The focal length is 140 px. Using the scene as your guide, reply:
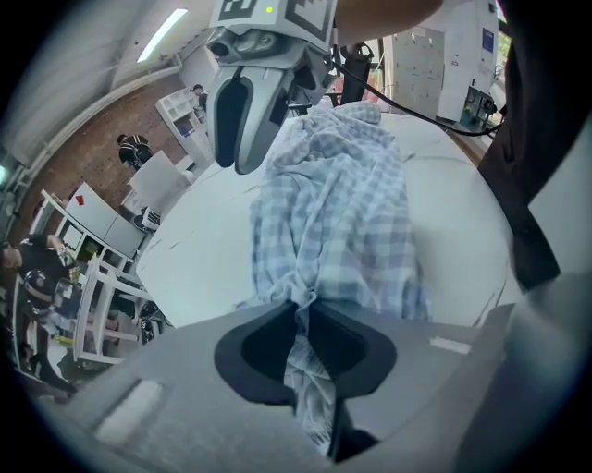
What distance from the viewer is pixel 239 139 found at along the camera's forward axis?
0.11 m

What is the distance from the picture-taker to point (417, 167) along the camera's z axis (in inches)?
7.21

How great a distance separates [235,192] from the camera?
25.0 cm

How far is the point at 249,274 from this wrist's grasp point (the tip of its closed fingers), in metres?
0.07

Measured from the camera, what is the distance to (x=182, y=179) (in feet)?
3.62

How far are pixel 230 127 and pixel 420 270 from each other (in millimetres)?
241

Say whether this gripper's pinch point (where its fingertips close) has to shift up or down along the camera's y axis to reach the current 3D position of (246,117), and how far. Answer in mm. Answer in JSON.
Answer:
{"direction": "up", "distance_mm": 151}

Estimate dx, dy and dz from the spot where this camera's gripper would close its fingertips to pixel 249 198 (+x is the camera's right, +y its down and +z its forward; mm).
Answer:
(-93, -110, 118)

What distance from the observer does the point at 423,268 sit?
107 mm

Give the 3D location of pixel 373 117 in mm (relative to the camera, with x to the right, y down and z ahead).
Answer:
(209, -321, 300)

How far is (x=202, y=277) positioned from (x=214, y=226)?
86 millimetres

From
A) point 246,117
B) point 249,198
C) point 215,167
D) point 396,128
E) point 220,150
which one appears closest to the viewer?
point 246,117

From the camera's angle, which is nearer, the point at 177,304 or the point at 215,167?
the point at 177,304

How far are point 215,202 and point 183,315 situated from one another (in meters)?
0.20

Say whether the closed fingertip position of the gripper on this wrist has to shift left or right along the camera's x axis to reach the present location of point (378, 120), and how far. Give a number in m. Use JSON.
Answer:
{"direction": "right", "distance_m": 0.221}

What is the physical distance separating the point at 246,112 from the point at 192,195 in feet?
1.01

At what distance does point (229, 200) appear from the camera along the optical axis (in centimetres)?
24.1

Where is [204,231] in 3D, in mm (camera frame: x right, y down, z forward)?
(-158, 0, 209)

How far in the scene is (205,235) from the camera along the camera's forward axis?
20.4 cm

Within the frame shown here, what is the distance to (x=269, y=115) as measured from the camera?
0.319ft

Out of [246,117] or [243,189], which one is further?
[243,189]

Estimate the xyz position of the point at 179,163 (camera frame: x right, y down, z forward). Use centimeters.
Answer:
(-299.0, -172.3, 266.7)

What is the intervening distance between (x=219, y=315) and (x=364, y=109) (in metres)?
0.54

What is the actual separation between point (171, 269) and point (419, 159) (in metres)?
0.48

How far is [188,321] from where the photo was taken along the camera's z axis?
0.420 ft

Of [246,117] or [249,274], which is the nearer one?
[246,117]

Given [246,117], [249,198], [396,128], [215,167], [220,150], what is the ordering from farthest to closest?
[215,167] → [396,128] → [249,198] → [220,150] → [246,117]
